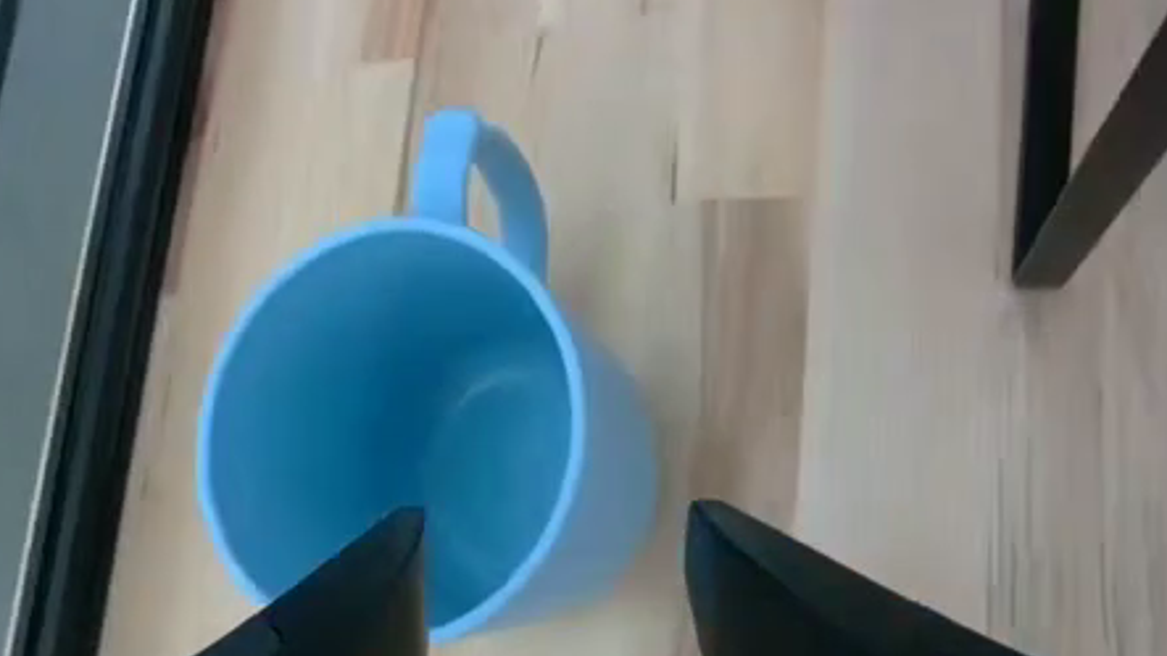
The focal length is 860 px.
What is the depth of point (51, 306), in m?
1.525
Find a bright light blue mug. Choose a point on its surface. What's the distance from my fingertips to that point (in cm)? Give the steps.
Where the fingertips would meet: pixel (554, 543), depth ≈ 11.0 cm
Bright light blue mug: pixel (409, 383), depth ≈ 23.9 cm
Ahead = object depth - fingertip depth = 23.9 - 11.0 = 12.9 cm
Right of the fingertips ≈ -2.8 cm
Down from the fingertips ≈ -2.2 cm
Total distance = sqrt(ahead^2 + right^2 + down^2) = sqrt(12.9^2 + (-2.8)^2 + (-2.2)^2) = 13.4 cm
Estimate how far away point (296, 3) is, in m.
0.319
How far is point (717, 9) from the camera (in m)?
0.254
